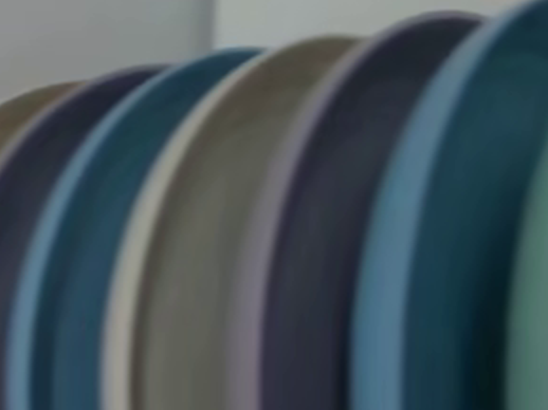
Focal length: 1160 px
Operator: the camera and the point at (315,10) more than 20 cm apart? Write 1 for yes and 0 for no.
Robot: 1
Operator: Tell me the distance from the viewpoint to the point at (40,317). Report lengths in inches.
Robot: about 11.8 in
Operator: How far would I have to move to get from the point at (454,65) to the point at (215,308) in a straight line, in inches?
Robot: about 3.5 in
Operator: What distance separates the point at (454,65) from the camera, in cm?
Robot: about 27.1 cm
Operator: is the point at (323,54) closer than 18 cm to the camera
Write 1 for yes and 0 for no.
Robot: 0
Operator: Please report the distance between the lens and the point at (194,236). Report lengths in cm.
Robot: about 30.0 cm
